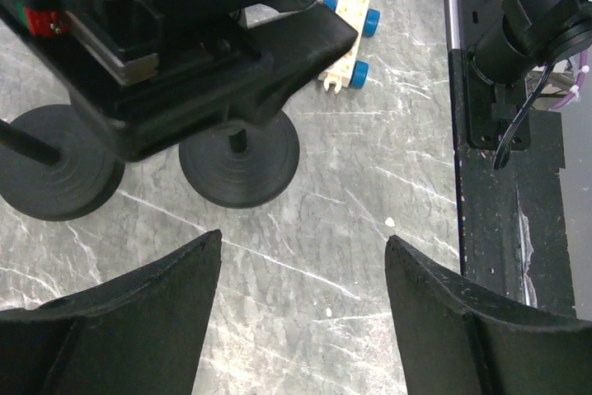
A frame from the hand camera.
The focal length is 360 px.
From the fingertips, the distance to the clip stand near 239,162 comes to 20.6 cm.
